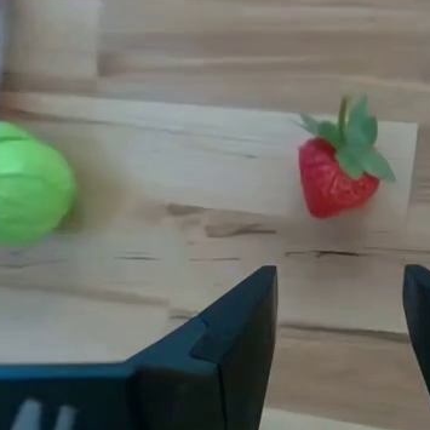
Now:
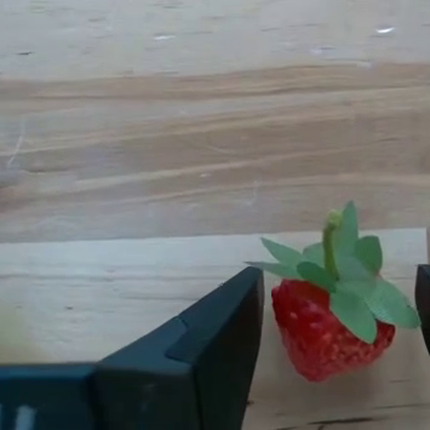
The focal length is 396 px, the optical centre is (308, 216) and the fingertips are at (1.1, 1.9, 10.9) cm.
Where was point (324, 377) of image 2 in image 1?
[325, 214]
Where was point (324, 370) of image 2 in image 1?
[324, 204]
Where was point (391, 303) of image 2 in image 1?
[378, 165]
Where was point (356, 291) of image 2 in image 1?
[355, 154]
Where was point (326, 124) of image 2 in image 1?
[354, 35]
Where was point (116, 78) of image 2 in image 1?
out of view
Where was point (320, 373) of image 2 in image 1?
[322, 209]
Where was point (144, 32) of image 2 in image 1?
out of view
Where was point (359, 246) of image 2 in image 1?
[364, 123]
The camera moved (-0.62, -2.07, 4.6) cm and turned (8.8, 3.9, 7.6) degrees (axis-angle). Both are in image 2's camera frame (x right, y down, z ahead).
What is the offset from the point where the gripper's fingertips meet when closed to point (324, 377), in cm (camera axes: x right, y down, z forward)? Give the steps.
Same point in image 1: (325, 214)
Lens distortion: small
Corrected for the turn = (325, 214) rotated by (-8.8, -3.9, -7.6) degrees = (302, 275)
Disparity in y = 275 - 377 = -102 px
Pixels from centre = 275 - 216 = 59 px
Depth = (focal length * move down - pixels from centre * move ahead) / disparity = (396 * (-2.07) - 59 * 4.6) / (-102) = (-819.72 - 271.4) / (-102) = -1091.12 / (-102) = 10.7 cm
Right of the camera = (x - centre x) * depth / focal length = (324 - 308) * 10.7 / 396 = 0.4 cm
Down from the camera = (y - centre y) * depth / focal length = (377 - 216) * 10.7 / 396 = 4.4 cm
From the fingertips = (right, down, depth) - fingertips = (0.4, 4.4, 10.7) - (1.1, 1.9, 10.9) = (-0.7, 2.5, -0.2) cm
Between the fingers? no
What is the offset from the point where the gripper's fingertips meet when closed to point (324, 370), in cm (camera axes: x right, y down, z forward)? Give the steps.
Same point in image 1: (324, 204)
Lens distortion: small
Corrected for the turn = (324, 204) rotated by (-8.8, -3.9, -7.6) degrees = (299, 265)
Disparity in y = 265 - 370 = -105 px
Pixels from centre = 265 - 216 = 49 px
Depth = (focal length * move down - pixels from centre * move ahead) / disparity = (396 * (-2.07) - 49 * 4.6) / (-105) = (-819.72 - 225.4) / (-105) = -1045.12 / (-105) = 10.0 cm
Right of the camera = (x - centre x) * depth / focal length = (324 - 308) * 10.0 / 396 = 0.4 cm
Down from the camera = (y - centre y) * depth / focal length = (370 - 216) * 10.0 / 396 = 3.9 cm
From the fingertips = (right, down, depth) - fingertips = (0.4, 3.9, 10.0) - (1.1, 1.9, 10.9) = (-0.7, 2.0, -0.9) cm
Between the fingers? maybe
